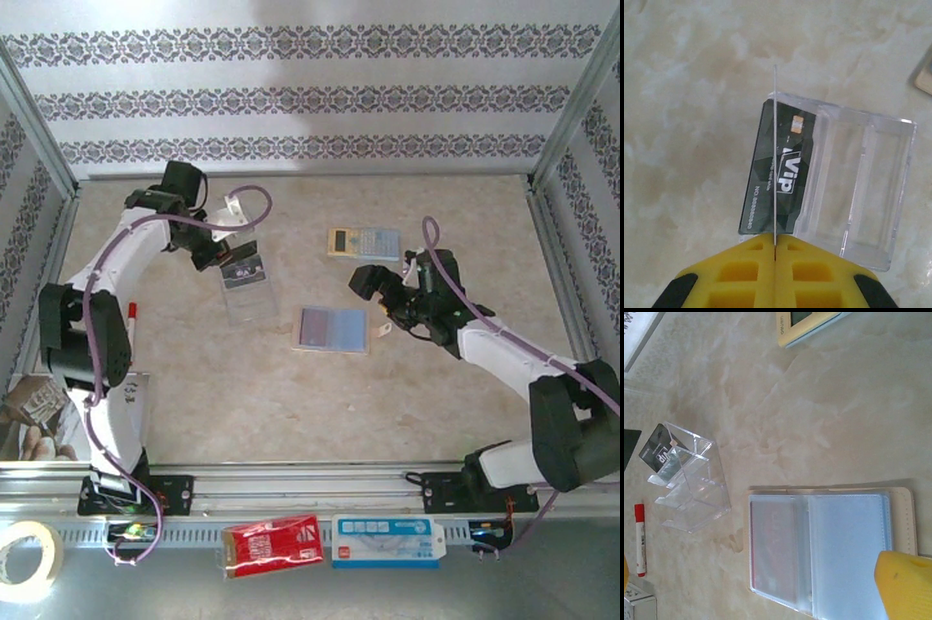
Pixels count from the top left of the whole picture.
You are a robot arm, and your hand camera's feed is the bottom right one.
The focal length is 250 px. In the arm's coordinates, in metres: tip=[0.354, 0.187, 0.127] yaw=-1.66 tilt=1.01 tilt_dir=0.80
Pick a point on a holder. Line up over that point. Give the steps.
Holder: pixel (846, 550)
Going straight down, the gripper lands at: (879, 535)
Error right in the image ≈ -0.023 m
Error up in the image ≈ -0.013 m
Image right, in the arm's axes = (cos(yaw), sin(yaw)) = (cos(-1.66), sin(-1.66)) = (-0.089, -0.996)
Image up, in the arm's axes = (-sin(yaw), cos(yaw)) = (0.996, -0.089)
Move = error right * image right + error up * image up = -0.023 * (-0.089, -0.996) + (-0.013) * (0.996, -0.089) = (-0.011, 0.024) m
Target = tip + move = (0.354, 0.187) + (-0.011, 0.024) = (0.343, 0.211) m
Length of the move = sqrt((-0.011)^2 + 0.024^2) = 0.026 m
Lined up to begin with (within 0.02 m)? 0.026 >= 0.02, so no
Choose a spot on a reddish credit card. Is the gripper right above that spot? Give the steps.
Reddish credit card: pixel (775, 546)
Going straight down, the gripper lands at: (879, 535)
Error right in the image ≈ -0.095 m
Error up in the image ≈ -0.021 m
Image right, in the arm's axes = (cos(yaw), sin(yaw)) = (cos(-1.66), sin(-1.66)) = (-0.089, -0.996)
Image up, in the arm's axes = (-sin(yaw), cos(yaw)) = (0.996, -0.089)
Move = error right * image right + error up * image up = -0.095 * (-0.089, -0.996) + (-0.021) * (0.996, -0.089) = (-0.012, 0.096) m
Target = tip + move = (0.354, 0.187) + (-0.012, 0.096) = (0.342, 0.283) m
Length of the move = sqrt((-0.012)^2 + 0.096^2) = 0.097 m
Lined up (within 0.02 m)? 0.097 >= 0.02, so no
